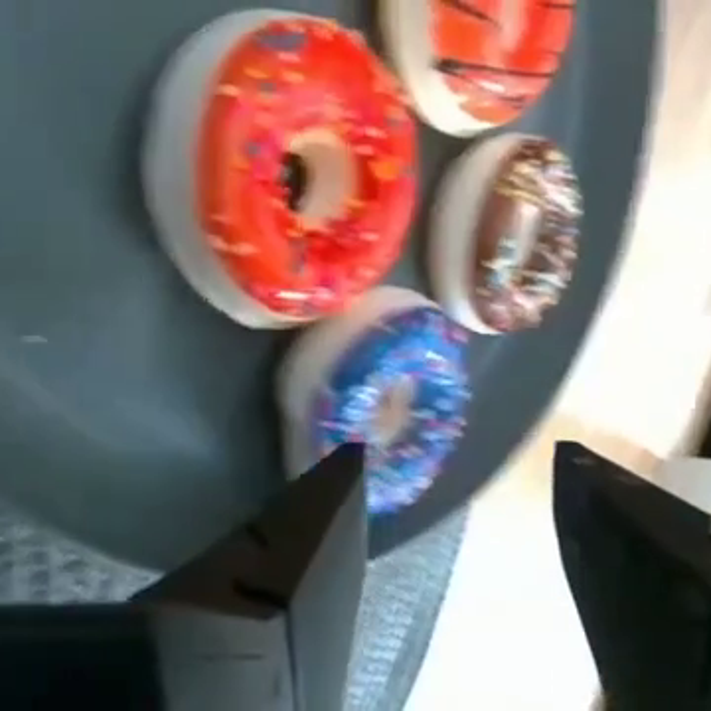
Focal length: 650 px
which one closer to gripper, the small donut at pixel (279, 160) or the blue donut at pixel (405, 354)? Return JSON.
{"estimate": "blue donut"}
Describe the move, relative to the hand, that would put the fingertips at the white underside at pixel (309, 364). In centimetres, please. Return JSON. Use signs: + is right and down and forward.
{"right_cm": -2.9, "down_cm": -1.2, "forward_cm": 1.8}
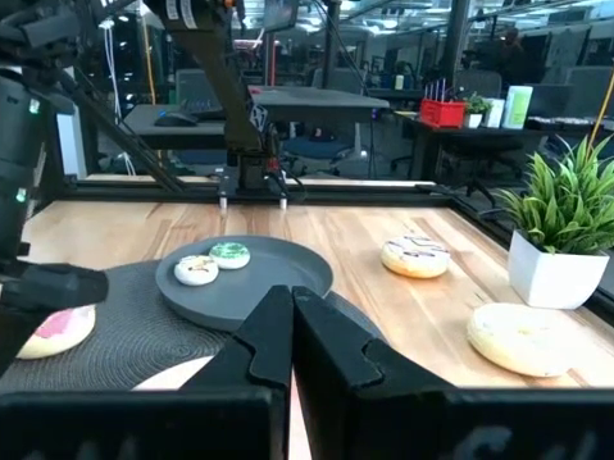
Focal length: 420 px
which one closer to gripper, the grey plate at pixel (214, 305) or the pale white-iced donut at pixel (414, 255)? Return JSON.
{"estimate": "grey plate"}
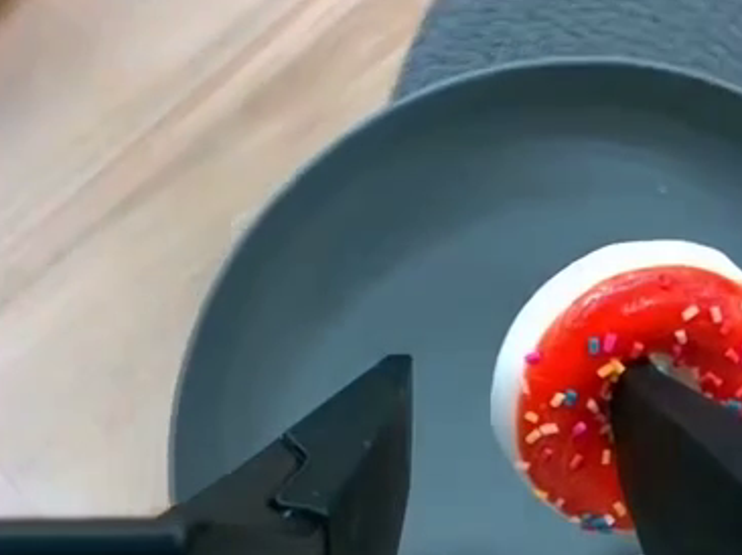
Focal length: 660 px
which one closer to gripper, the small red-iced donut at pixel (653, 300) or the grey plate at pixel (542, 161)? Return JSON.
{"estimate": "small red-iced donut"}
